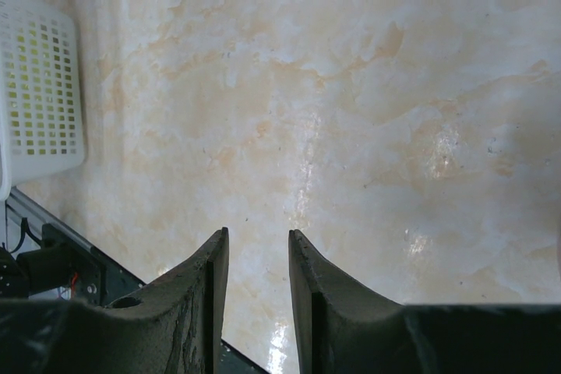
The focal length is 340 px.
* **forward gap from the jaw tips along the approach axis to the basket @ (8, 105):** 21.7 cm
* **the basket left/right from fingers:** 27.1 cm to the left
